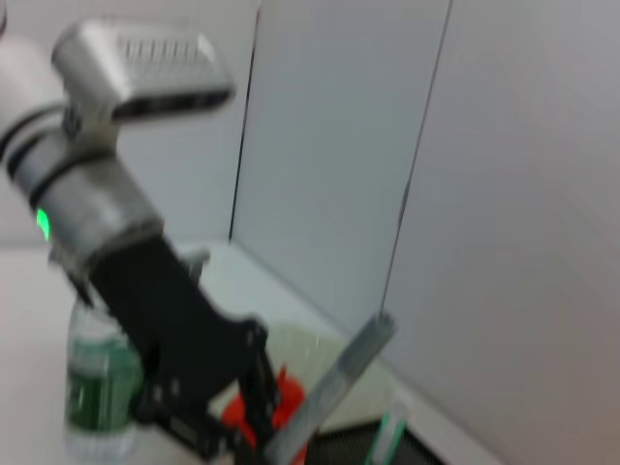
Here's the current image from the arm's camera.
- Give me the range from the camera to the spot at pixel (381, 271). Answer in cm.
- 69.4 cm
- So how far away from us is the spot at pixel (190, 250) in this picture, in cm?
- 94.5 cm
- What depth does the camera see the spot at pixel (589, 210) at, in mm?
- 484 mm
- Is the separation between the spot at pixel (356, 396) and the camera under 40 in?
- yes
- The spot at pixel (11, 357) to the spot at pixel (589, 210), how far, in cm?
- 55.7 cm
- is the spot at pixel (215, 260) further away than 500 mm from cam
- yes
